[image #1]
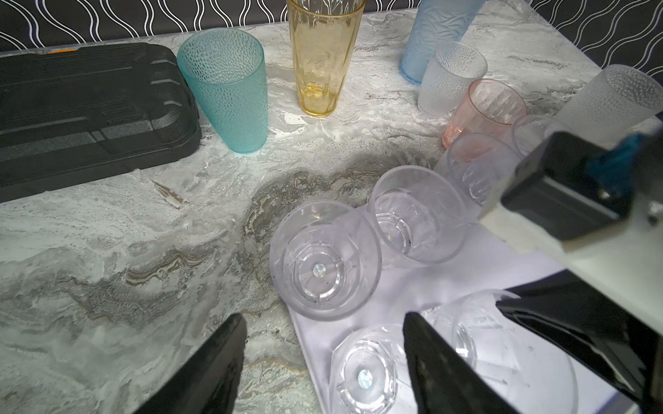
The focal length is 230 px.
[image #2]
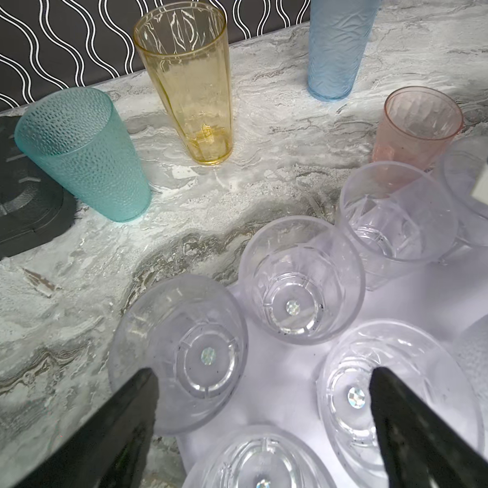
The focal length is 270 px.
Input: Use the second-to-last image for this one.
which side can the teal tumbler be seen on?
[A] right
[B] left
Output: [B]
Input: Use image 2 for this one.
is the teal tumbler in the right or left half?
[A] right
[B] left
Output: [B]
